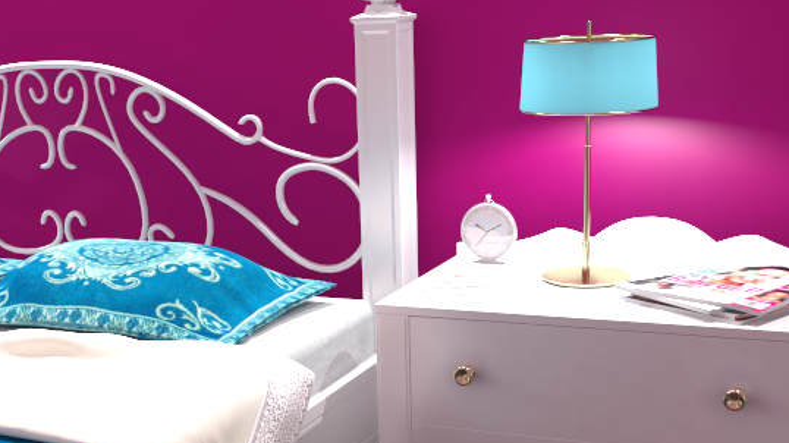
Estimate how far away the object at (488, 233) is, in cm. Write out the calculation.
Edge pixels: (469, 208), (506, 251)
Real size ≈ 10.3 cm
Size in pixels = sqrt((506 - 469)^2 + (251 - 208)^2) = 57 px
Focal length ≈ 1300 px
Distance = focal length * real size / size in pixels = 1300 * 10.3 / 57 = 234.9 cm
